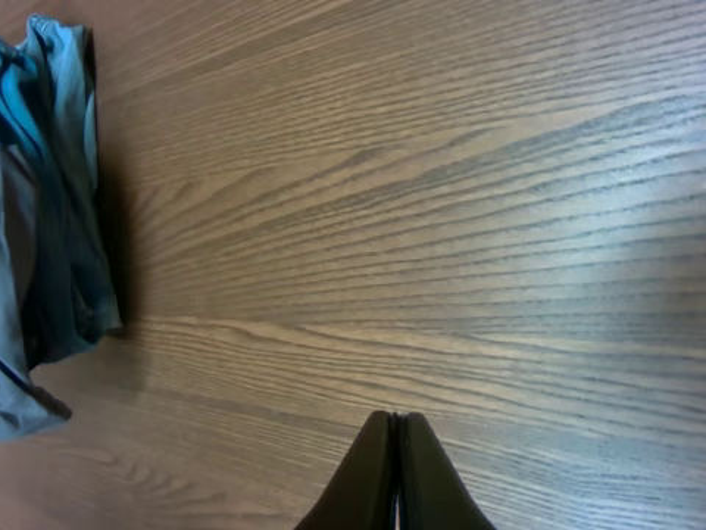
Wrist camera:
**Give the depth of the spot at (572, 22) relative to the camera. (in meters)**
about 0.231 metres

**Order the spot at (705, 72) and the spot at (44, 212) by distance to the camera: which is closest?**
the spot at (705, 72)

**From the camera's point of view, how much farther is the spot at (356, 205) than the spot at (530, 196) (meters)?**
about 0.068 metres

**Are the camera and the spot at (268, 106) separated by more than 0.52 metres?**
nope

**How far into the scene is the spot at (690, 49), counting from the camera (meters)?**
about 0.204 metres

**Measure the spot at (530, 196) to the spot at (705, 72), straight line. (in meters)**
about 0.096 metres

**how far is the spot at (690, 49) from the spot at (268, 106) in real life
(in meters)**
about 0.266 metres

